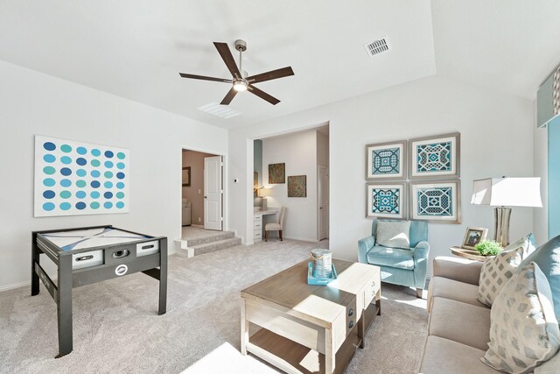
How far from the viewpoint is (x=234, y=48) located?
2658 mm

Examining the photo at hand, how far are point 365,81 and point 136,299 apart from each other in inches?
163

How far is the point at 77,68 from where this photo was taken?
10.3 ft

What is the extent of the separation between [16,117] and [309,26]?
3.85 meters

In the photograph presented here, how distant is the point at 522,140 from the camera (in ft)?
9.18

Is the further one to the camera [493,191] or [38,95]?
[38,95]

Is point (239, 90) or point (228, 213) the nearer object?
point (239, 90)

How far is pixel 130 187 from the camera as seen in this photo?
4.16 meters

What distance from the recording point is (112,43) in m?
2.62

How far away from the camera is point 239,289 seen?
3.00 meters

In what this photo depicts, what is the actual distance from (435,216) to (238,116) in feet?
13.0

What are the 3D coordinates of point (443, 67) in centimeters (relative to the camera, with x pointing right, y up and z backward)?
(209, 154, -303)

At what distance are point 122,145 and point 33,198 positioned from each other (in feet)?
4.49

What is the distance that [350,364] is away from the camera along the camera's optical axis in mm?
1689

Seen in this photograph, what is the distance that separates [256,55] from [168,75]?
140cm

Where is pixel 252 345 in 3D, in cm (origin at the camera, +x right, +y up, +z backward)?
(-21, -119, -178)

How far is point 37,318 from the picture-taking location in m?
2.28

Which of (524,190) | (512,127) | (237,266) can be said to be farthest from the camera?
(237,266)

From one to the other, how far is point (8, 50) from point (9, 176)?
151 cm

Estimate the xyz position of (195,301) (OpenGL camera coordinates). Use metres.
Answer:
(-0.95, -1.29, -2.67)

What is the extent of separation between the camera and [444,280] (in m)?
2.02

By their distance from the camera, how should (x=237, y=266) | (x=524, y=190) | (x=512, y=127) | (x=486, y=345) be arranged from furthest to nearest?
1. (x=237, y=266)
2. (x=512, y=127)
3. (x=524, y=190)
4. (x=486, y=345)
